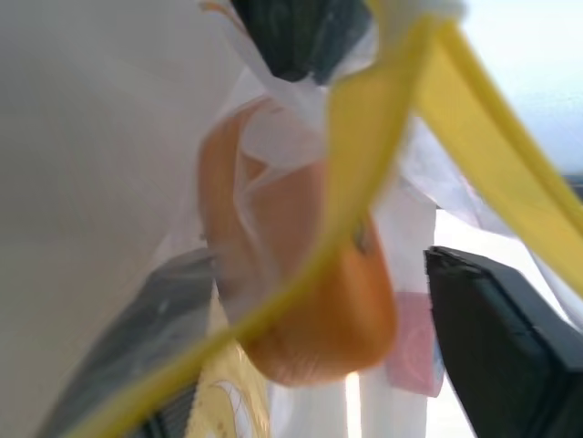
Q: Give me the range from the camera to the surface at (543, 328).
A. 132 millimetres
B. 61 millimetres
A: B
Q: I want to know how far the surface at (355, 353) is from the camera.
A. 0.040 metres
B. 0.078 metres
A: B
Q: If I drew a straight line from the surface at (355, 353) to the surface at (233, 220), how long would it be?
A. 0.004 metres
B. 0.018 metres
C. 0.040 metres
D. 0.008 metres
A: C
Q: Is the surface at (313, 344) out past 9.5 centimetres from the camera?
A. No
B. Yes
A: A
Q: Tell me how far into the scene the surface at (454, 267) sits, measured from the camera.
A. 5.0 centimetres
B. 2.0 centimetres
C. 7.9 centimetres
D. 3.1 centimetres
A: C
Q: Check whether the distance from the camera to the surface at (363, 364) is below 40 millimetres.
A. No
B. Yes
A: A
